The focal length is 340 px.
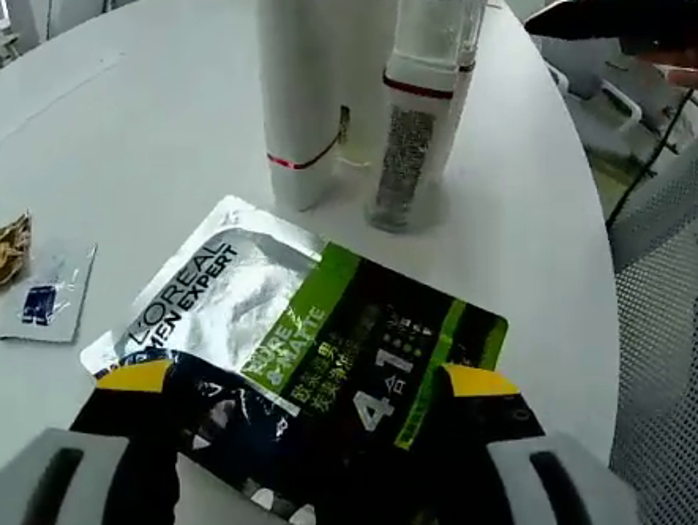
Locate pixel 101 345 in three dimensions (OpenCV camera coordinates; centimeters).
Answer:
(-11.1, 4.3, 12.0)

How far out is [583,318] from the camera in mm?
156

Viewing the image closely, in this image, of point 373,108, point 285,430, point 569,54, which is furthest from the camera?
point 569,54

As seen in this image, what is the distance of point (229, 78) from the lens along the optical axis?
27.5cm

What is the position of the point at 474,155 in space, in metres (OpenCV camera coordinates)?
(0.096, -0.077, 0.230)

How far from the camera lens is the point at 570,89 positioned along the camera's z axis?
126.5 centimetres

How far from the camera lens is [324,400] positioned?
0.120m

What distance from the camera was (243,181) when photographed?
0.191 m

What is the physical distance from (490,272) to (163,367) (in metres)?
0.157

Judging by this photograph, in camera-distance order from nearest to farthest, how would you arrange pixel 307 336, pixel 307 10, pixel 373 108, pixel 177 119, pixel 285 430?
pixel 307 10 → pixel 285 430 → pixel 307 336 → pixel 373 108 → pixel 177 119

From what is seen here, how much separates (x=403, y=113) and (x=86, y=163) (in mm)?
235

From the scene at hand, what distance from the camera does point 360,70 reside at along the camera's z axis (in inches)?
5.66

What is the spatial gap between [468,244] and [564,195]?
115 millimetres

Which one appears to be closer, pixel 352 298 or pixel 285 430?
pixel 285 430

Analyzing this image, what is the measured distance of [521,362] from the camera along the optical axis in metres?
0.140

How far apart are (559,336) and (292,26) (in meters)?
0.187

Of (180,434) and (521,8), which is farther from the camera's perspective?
(521,8)

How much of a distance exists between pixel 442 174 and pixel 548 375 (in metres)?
0.141

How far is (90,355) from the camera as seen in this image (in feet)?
0.380

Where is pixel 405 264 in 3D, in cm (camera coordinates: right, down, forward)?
(2.8, 0.1, 16.7)

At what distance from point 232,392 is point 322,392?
0.034 m

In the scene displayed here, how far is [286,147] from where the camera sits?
0.458ft

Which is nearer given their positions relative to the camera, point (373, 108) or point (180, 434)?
point (180, 434)
